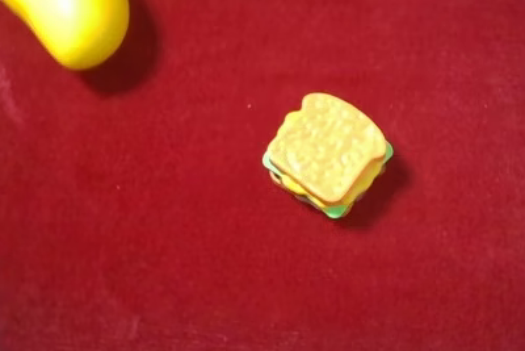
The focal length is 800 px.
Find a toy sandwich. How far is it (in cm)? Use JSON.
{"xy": [327, 154], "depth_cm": 41.2}
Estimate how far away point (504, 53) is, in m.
0.469
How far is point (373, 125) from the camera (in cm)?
41.7
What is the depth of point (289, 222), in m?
0.425
